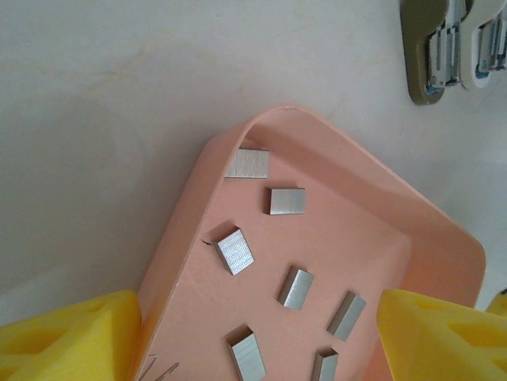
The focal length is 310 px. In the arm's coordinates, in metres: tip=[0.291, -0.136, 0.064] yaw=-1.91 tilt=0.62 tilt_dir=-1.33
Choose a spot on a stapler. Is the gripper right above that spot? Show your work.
Stapler: at (429, 56)
Spot straight below the gripper: (201, 259)
Gap right in the picture ≈ 0.137 m
Gap up in the picture ≈ 0.099 m
Picture right, in the arm's axes = (cos(yaw), sin(yaw)) = (cos(-1.91), sin(-1.91)) = (-0.333, -0.943)
Picture up, in the arm's axes = (-sin(yaw), cos(yaw)) = (0.943, -0.333)
Move = gap right × picture right + gap up × picture up = 0.137 × (-0.333, -0.943) + 0.099 × (0.943, -0.333) = (0.048, -0.162) m
Goal = tip + move = (0.291, -0.136) + (0.048, -0.162) = (0.339, -0.298) m
Length of the move = √(0.048² + (-0.162)²) = 0.169 m
Lined up (within 0.02 m)? 0.169 ≥ 0.02, so no
